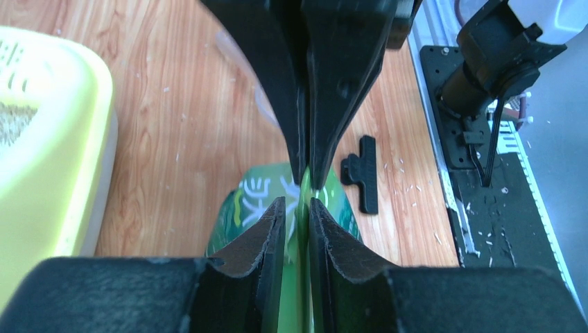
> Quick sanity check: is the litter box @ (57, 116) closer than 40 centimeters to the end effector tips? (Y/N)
Y
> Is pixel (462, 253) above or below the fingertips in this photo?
below
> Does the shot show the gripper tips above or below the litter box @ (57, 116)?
below
